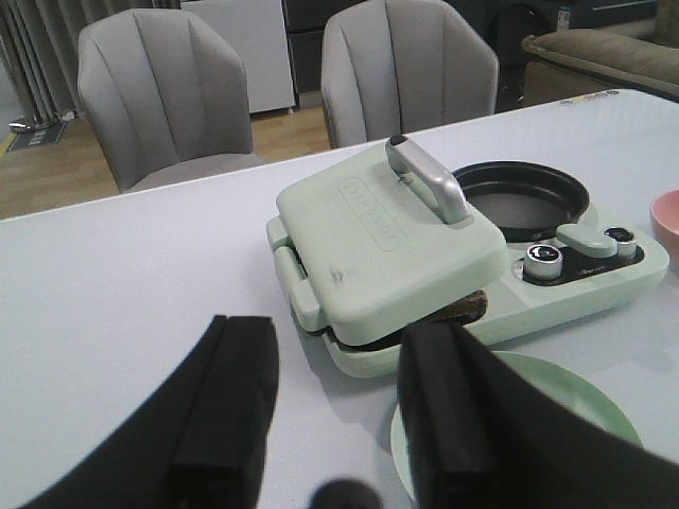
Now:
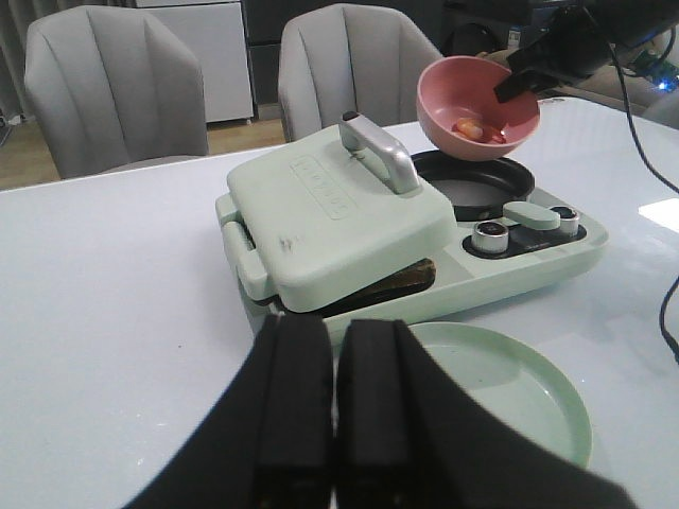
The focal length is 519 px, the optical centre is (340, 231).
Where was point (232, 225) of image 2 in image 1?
[284, 251]
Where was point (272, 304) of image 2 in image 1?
[324, 335]
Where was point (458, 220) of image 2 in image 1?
[509, 241]
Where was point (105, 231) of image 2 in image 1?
[162, 248]
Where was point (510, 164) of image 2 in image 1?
[563, 178]
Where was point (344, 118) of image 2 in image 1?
[391, 142]
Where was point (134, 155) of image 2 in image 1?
[182, 154]
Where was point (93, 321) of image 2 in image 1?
[156, 343]
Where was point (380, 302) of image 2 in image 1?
hidden
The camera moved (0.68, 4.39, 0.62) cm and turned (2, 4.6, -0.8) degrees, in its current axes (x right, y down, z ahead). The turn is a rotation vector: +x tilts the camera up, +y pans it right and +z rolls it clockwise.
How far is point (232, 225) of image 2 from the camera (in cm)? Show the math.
In image 1: (284, 251)
Lens distortion: small
With the camera's turn undone = (284, 251) rotated by (-2, -4.6, 0.8) degrees = (241, 268)
Shift in y = 268 - 225 = 43 px
Pixels from centre = 268 - 231 = 37 px
Depth = (focal length × move down - pixels from centre × move ahead) / shift = (519 × 4.39 - 37 × 0.62) / 43 = (2278.41 - 22.94) / 43 = 2255.47 / 43 = 52.5 cm
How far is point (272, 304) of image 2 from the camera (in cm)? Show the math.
In image 1: (324, 335)
Lens distortion: small
With the camera's turn undone = (324, 335) rotated by (-2, -4.6, 0.8) degrees = (280, 354)
Shift in y = 354 - 304 = 50 px
Pixels from centre = 354 - 231 = 123 px
Depth = (focal length × move down - pixels from centre × move ahead) / shift = (519 × 4.39 - 123 × 0.62) / 50 = (2278.41 - 76.26) / 50 = 2202.15 / 50 = 44.0 cm
